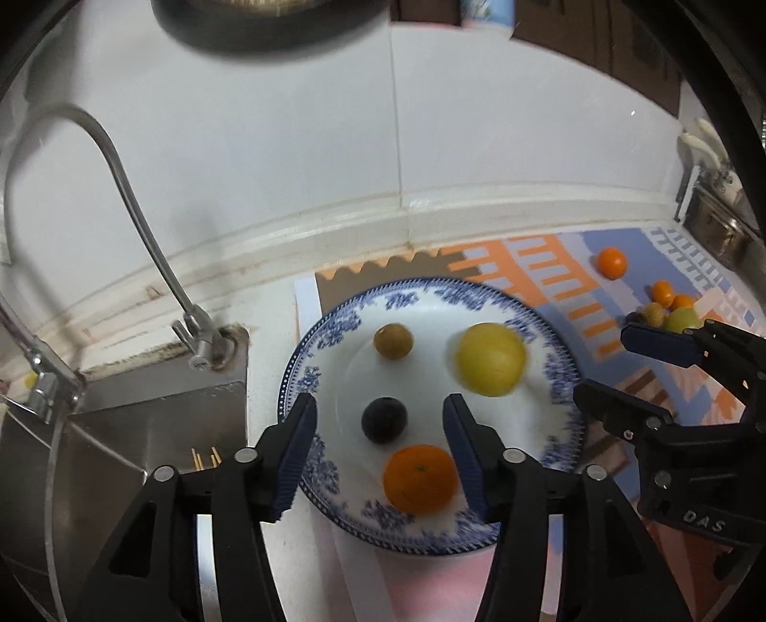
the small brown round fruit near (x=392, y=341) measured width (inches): 1.1
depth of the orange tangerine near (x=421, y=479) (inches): 5.1
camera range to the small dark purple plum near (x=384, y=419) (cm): 16.6
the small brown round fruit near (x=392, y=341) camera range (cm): 20.9
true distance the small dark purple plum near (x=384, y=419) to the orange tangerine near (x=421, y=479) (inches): 1.8
